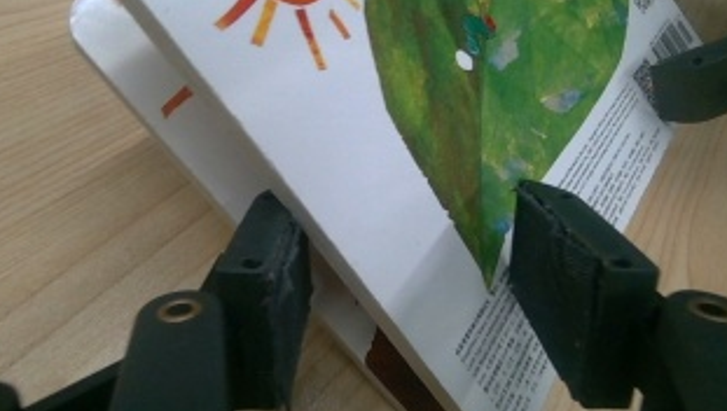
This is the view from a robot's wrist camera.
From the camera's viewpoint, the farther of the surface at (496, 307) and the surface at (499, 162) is the surface at (499, 162).
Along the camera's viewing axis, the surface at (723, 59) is 144 millimetres out.
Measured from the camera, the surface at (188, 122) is 95 millimetres away.
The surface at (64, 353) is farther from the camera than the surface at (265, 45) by 32 millimetres.
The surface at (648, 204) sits 171 millimetres from the camera.
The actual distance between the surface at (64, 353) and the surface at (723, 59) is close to 189 millimetres.
